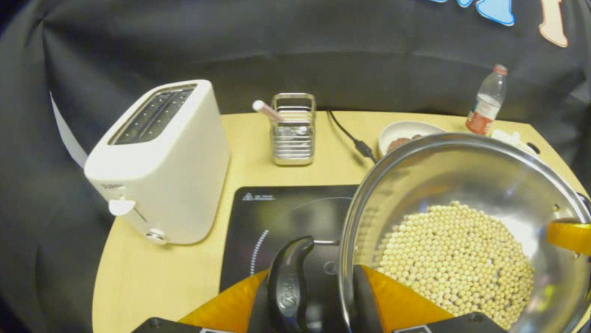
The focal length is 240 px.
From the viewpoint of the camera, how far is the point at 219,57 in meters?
0.457

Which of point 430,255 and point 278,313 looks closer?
point 278,313

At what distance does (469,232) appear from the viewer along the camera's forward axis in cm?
18.8

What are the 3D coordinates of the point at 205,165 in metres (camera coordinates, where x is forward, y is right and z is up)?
(0.340, -0.135, 0.002)

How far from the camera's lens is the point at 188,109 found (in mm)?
294

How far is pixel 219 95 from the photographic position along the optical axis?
1.769ft

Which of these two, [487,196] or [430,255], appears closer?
[430,255]

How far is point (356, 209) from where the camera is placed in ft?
0.504

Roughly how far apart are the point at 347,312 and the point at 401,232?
0.126 m

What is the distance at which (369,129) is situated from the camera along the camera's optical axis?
0.504 metres

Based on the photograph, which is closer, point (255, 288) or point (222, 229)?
point (255, 288)

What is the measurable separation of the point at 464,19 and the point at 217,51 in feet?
1.889

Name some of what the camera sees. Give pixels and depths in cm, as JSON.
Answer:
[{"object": "induction cooktop", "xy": [274, 215], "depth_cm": 30.5}, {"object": "pot", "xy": [467, 243], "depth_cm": 17.9}, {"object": "wooden table", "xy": [155, 281], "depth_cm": 27.6}]

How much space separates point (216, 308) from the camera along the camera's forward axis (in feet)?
0.309

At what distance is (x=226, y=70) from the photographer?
19.09 inches

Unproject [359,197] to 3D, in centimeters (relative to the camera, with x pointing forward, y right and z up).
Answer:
(15.9, 4.4, -2.5)

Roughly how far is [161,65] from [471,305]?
71.2 centimetres

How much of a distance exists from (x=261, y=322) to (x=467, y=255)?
7.89 inches
